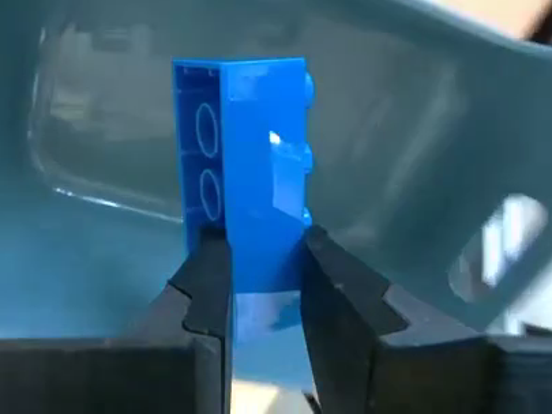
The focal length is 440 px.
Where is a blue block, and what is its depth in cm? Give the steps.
Position in the image: (243, 100)
Edges: (242, 62), (246, 292)
Size in the image = sqrt((246 - 242)^2 + (292 - 62)^2) = 230 px
Actual size ≈ 4.9 cm
Distance = focal length * actual size / size in the image = 440 * 4.9 / 230 = 9.4 cm
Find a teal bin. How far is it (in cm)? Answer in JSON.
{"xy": [464, 116], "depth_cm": 19.8}
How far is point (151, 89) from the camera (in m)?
0.195
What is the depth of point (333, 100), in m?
0.205
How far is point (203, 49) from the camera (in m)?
0.189
